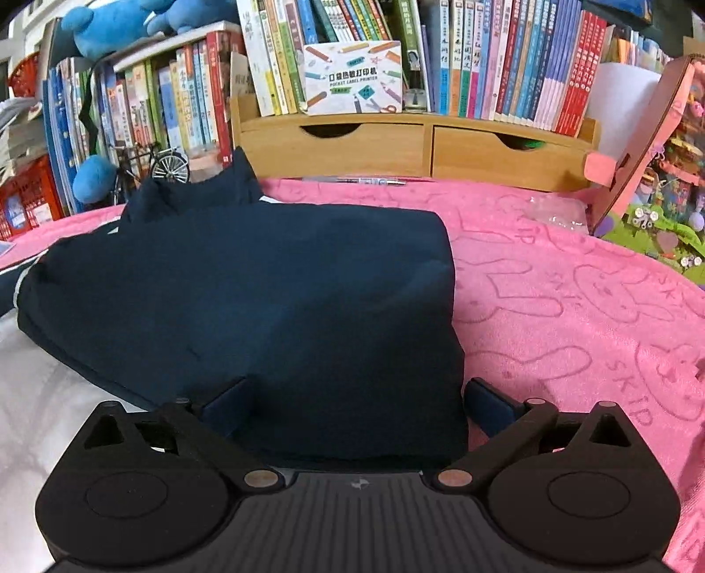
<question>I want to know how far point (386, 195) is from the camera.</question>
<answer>The z-distance from the camera to point (386, 195) is 326 mm.</answer>
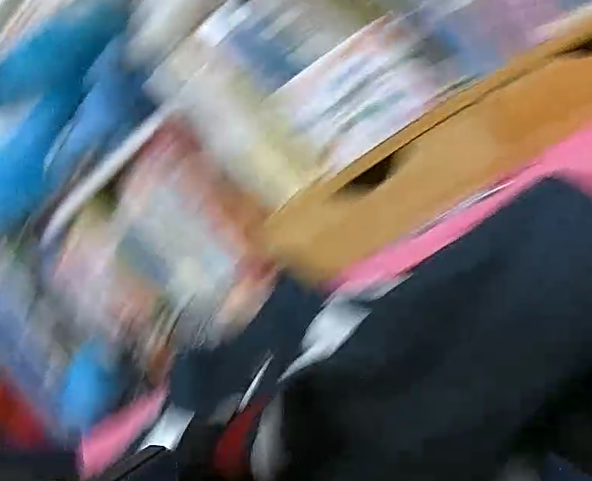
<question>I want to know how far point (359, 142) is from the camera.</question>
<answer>The z-distance from the camera to point (359, 142) is 490 mm.</answer>
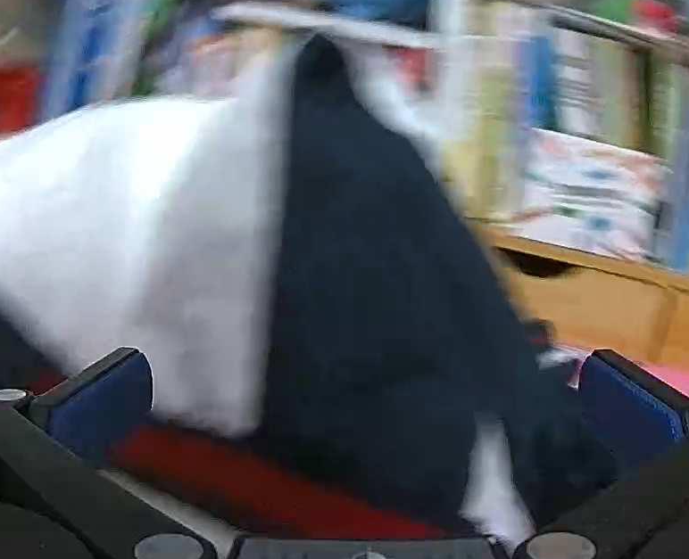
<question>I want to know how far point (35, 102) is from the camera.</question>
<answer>The z-distance from the camera to point (35, 102) is 570 mm.</answer>
